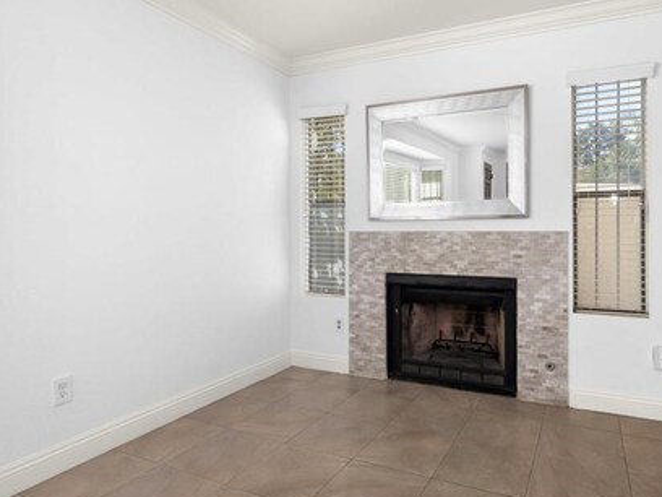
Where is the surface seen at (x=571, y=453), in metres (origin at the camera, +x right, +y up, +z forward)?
(1.36, -1.15, 2.29)

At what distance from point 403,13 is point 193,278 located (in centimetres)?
239

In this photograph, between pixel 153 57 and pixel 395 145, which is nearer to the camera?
pixel 153 57

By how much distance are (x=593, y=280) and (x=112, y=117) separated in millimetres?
3212

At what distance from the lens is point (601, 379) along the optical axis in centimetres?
276

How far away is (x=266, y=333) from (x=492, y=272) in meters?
1.97

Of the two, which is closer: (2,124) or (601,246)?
(2,124)

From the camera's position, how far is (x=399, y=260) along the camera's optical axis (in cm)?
356

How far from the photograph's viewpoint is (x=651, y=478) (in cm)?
200

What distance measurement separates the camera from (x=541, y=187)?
2.90 metres

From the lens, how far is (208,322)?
3363 mm

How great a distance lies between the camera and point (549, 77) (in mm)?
2838

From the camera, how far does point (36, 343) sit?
8.06 feet

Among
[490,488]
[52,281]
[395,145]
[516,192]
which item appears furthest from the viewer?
[395,145]

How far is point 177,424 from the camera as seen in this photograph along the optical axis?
308 centimetres

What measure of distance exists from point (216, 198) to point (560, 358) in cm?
276

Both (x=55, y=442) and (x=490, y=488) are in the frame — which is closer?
(x=490, y=488)

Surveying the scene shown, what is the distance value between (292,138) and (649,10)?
2936 mm

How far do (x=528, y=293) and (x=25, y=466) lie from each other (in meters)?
3.04

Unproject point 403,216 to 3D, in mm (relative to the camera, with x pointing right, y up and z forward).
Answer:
(613, 265, 3499)

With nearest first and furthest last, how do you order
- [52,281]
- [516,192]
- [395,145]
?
[52,281] < [516,192] < [395,145]

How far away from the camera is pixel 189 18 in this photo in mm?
3103

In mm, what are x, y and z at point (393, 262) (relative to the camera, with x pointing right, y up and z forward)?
(546, -110, 3595)
